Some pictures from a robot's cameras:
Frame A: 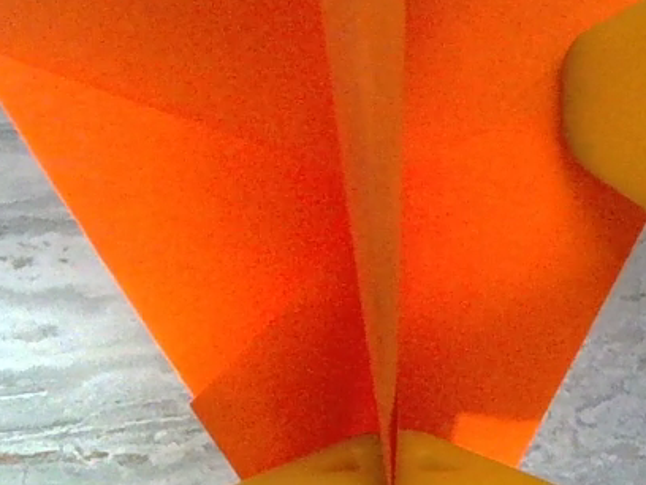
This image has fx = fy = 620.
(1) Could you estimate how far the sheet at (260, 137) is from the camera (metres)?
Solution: 0.090 meters
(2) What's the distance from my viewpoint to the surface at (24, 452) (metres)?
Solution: 0.112 meters
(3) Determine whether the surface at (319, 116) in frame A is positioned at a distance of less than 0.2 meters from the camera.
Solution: yes
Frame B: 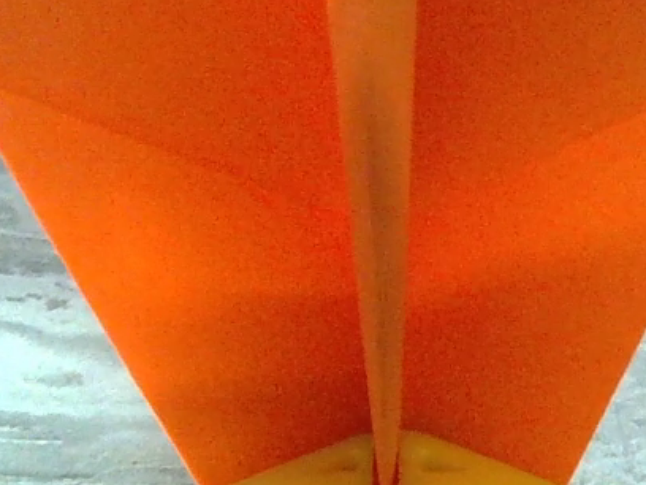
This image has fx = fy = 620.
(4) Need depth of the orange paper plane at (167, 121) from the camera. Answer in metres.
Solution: 0.077 meters
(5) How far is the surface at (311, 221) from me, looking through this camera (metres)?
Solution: 0.077 meters
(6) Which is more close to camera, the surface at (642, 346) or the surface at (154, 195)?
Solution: the surface at (154, 195)
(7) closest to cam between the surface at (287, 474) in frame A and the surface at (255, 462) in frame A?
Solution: the surface at (287, 474) in frame A
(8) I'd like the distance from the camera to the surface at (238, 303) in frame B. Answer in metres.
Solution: 0.083 meters
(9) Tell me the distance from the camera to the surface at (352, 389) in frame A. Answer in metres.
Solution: 0.101 meters
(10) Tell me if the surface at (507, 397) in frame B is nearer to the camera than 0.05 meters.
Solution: no
